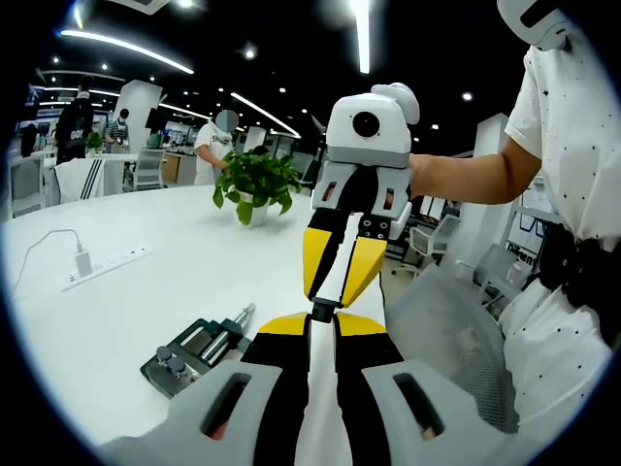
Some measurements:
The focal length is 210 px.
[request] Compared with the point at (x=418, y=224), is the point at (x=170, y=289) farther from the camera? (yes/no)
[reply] no
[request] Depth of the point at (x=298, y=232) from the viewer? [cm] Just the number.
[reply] 88.3
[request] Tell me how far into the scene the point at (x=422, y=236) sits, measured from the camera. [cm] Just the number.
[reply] 216.6
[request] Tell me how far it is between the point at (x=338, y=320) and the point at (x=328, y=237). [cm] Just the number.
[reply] 6.1
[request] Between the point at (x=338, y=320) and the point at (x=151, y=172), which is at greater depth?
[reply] point at (x=151, y=172)
